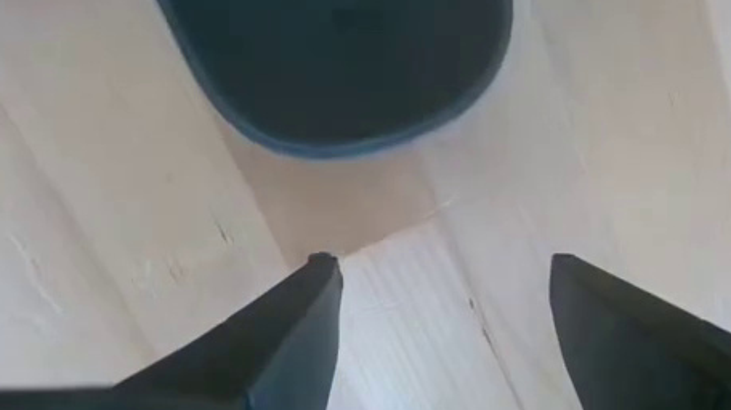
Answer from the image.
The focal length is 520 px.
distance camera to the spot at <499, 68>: 5.6 in
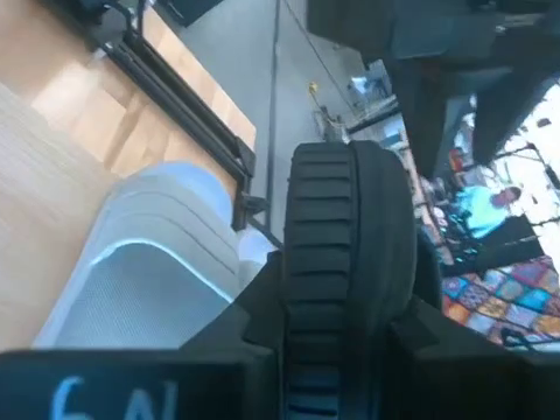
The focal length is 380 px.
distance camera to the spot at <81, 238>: 9.2 in
